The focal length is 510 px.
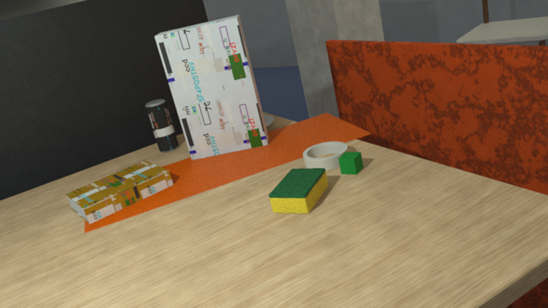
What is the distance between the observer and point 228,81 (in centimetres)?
115.8

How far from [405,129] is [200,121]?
2.025ft

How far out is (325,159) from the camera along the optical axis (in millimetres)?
992

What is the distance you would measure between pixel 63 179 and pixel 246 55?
0.59 meters

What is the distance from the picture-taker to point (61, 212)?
1.10 m

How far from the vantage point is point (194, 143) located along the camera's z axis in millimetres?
1215

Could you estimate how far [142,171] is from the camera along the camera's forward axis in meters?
1.13

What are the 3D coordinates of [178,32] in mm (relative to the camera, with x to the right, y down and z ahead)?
(-211, -269, 1120)

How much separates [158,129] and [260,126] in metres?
0.29

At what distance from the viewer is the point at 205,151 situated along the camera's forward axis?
122.1cm

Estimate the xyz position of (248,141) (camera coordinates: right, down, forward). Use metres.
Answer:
(-0.062, -0.030, 1.209)

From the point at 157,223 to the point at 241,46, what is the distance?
43.8cm

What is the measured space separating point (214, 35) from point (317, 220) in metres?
0.52

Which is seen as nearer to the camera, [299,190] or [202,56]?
[299,190]

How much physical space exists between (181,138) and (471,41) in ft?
5.80

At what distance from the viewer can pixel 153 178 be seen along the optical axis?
1077mm

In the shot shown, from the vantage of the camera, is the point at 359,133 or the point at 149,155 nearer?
the point at 359,133

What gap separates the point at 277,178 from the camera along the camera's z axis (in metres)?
1.02

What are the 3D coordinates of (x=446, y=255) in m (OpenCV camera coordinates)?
(0.225, 0.132, 0.662)

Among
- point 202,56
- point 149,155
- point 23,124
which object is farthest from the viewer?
point 23,124

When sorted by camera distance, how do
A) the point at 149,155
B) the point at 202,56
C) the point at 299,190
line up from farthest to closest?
the point at 149,155
the point at 202,56
the point at 299,190

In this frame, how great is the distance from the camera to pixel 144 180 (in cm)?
107.1

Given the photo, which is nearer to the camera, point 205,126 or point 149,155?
point 205,126
